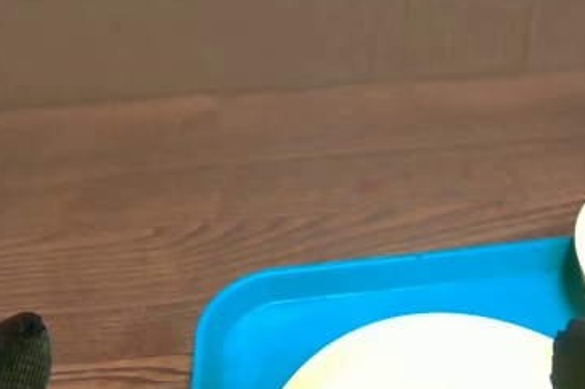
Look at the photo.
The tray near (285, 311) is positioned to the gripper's left.
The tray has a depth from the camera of 31.9 centimeters.
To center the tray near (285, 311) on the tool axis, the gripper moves 1.0 centimeters to the left and 15.3 centimeters down.
